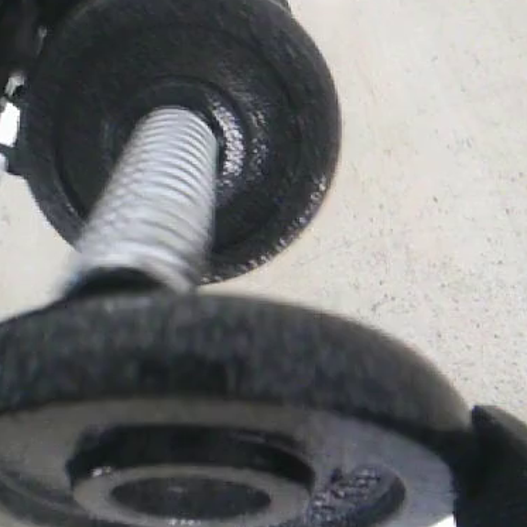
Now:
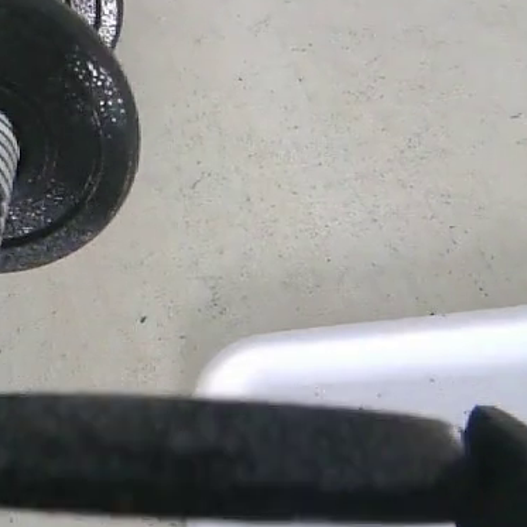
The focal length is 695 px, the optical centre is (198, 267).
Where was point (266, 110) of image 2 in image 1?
[464, 238]
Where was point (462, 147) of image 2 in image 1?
out of view
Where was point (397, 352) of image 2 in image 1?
out of view
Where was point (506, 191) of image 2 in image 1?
out of view
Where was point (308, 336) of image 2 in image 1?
hidden
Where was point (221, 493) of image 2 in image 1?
on the gripper
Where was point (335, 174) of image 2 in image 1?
out of view
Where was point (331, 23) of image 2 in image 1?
out of view
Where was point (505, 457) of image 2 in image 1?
on the gripper
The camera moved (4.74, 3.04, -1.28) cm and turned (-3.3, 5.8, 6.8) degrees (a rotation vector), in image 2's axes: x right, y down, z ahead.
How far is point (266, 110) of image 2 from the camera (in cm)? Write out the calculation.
In image 1: (464, 238)
Lens distortion: small
With the camera's turn undone = (464, 238) rotated by (3.3, -5.8, -6.8) degrees = (380, 173)
Parallax in x = 380 − 266 = 114 px
Pixels from centre = 380 − 198 = 182 px
Depth = (focal length × move right − pixels from centre × move ahead) / parallax = (695 × 4.74 − 182 × (-1.28)) / 114 = (3294.3 − (-232.96)) / 114 = 3527.26 / 114 = 30.9 cm
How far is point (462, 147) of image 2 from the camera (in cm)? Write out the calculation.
In image 1: out of view, so can't triangulate
Depth ≈ 27.0 cm
